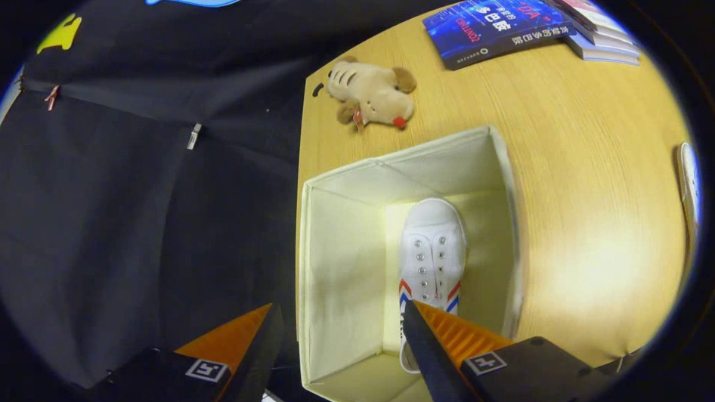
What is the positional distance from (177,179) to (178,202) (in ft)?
0.327

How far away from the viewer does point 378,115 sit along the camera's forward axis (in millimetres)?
401

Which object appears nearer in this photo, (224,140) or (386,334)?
(386,334)

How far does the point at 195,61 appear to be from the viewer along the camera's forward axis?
0.557 metres

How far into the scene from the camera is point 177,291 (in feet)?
2.032

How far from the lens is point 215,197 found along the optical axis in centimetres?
80.9

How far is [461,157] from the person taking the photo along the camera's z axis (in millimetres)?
182

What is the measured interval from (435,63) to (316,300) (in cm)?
48.7

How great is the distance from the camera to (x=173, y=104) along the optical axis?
2.269 feet

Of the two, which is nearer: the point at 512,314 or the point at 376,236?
the point at 512,314

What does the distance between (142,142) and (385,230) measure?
0.912m

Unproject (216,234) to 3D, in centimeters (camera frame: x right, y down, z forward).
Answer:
(-50.4, 13.6, 78.1)

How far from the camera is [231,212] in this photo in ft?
2.764

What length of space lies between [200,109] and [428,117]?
868 mm

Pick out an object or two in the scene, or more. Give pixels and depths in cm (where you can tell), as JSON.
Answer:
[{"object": "shoe", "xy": [431, 260]}, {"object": "wooden table", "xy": [593, 177]}, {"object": "open box", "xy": [336, 260], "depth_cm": 27.9}]

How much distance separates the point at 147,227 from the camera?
23.51 inches

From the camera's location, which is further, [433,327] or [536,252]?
[536,252]

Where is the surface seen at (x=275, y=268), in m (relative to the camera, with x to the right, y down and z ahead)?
(-0.325, 0.308, 0.915)
